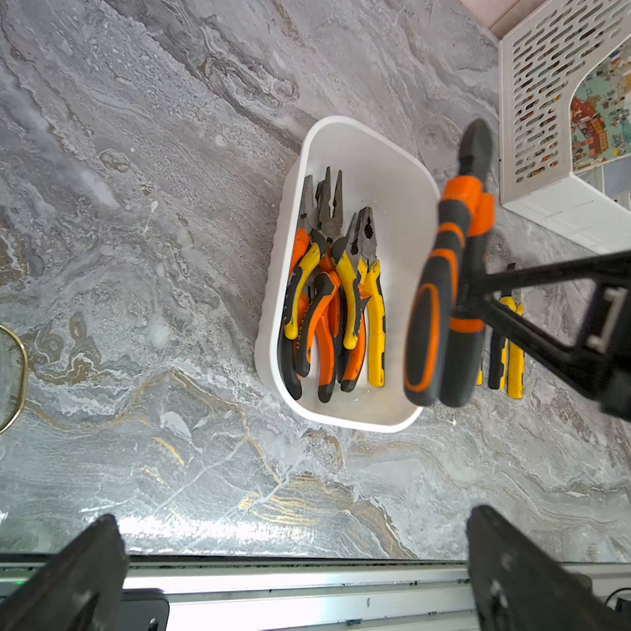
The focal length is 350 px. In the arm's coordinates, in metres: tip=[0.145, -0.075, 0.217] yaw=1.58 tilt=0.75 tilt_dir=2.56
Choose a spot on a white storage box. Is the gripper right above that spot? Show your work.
White storage box: pixel (386, 180)
Where the gripper would land: (172, 425)
Offset right in the image ≈ 0.198 m
Offset up in the image ≈ 0.223 m
Image right, in the arm's axes = (cos(yaw), sin(yaw)) = (cos(1.58), sin(1.58)) = (-0.009, 1.000)
Image up, in the arm's axes = (-sin(yaw), cos(yaw)) = (-1.000, -0.009)
Move = offset right * image right + offset up * image up = 0.198 * (-0.009, 1.000) + 0.223 * (-1.000, -0.009) = (-0.225, 0.196) m
Target = tip + move = (0.145, -0.075) + (-0.225, 0.196) = (-0.080, 0.121) m
Length of the move = sqrt((-0.225)^2 + 0.196^2) = 0.298 m
Lined up (within 0.02 m)? 0.298 >= 0.02, so no
